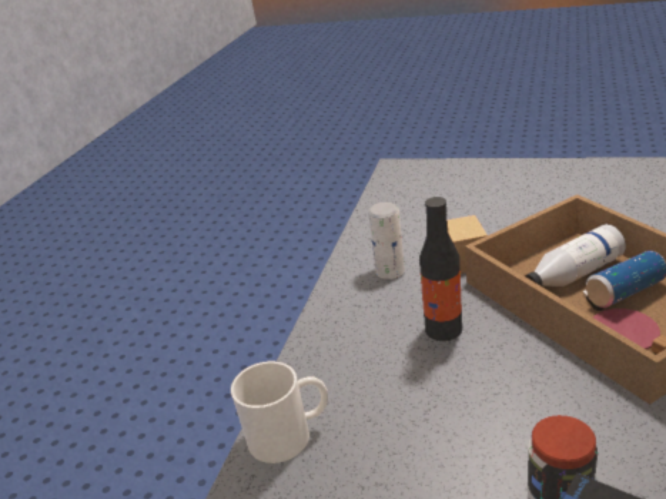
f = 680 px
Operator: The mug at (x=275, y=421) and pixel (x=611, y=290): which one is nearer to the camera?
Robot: Comparing how far the mug at (x=275, y=421) and pixel (x=611, y=290) are from the camera, the nearer is the mug at (x=275, y=421).
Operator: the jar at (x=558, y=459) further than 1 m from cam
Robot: nope
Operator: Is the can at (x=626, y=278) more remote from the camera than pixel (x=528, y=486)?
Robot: yep
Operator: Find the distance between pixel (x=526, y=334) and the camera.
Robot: The range from the camera to pixel (x=526, y=334) is 1.041 m.
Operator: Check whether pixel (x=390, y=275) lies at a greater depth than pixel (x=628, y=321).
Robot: yep
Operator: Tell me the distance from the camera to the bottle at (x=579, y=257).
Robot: The bottle at (x=579, y=257) lies at roughly 1.100 m from the camera.
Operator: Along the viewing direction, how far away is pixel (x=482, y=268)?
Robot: The distance from the camera to pixel (x=482, y=268) is 1.119 m.
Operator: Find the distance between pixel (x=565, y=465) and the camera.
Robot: From the lens, pixel (x=565, y=465) is about 0.712 m away.
